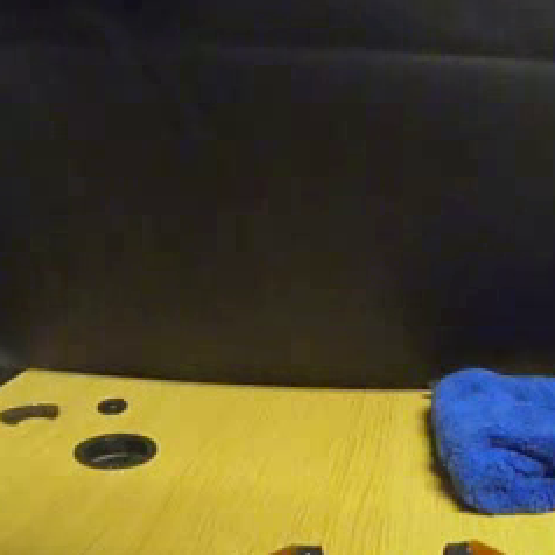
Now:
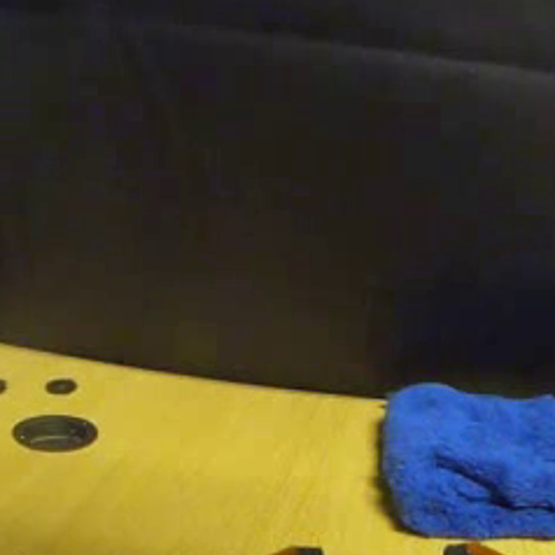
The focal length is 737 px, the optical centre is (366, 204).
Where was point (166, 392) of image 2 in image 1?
[218, 402]
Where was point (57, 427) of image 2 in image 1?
[116, 446]
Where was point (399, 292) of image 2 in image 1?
[437, 284]
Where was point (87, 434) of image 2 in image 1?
[146, 449]
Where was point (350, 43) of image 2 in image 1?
[368, 49]
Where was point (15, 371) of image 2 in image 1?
[66, 396]
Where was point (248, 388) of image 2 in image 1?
[297, 390]
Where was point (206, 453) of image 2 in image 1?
[268, 455]
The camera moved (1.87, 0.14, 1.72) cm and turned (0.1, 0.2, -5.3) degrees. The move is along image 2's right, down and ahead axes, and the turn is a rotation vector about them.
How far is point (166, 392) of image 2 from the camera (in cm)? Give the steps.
Match in image 1: (218, 402)
Lens distortion: too large to triangulate
Depth ~ 51.4 cm
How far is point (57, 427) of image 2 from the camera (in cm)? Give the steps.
Match in image 1: (116, 446)
Lens distortion: too large to triangulate
Depth ~ 43.1 cm
